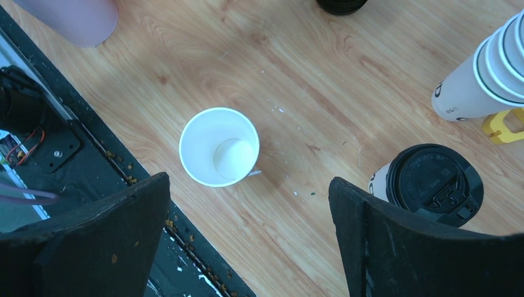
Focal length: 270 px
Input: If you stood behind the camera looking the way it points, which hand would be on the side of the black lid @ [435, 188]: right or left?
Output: right
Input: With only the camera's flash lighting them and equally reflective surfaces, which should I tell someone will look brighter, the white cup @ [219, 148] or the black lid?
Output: the black lid
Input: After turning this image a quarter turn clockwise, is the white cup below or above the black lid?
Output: above
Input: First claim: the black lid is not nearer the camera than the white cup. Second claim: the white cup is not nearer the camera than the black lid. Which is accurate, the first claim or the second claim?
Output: the second claim
